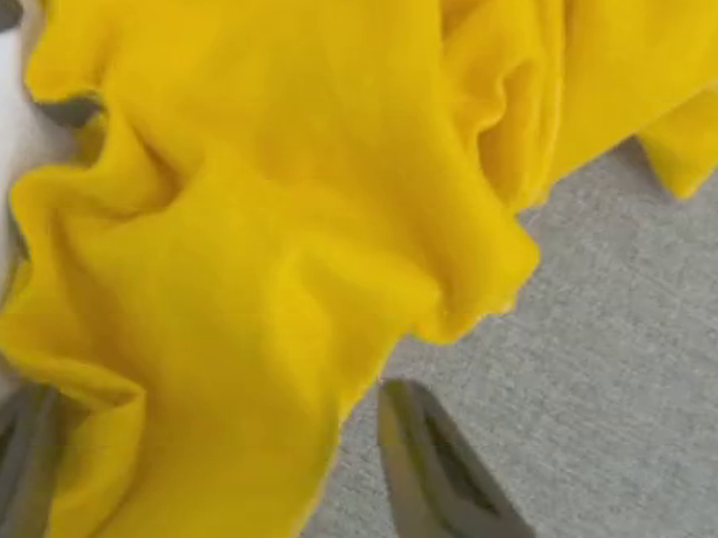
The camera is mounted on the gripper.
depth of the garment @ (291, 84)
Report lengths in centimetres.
approximately 11.5 centimeters

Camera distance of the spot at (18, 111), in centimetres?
approximately 10.8 centimeters

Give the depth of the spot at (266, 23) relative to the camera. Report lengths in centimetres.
approximately 11.6 centimeters

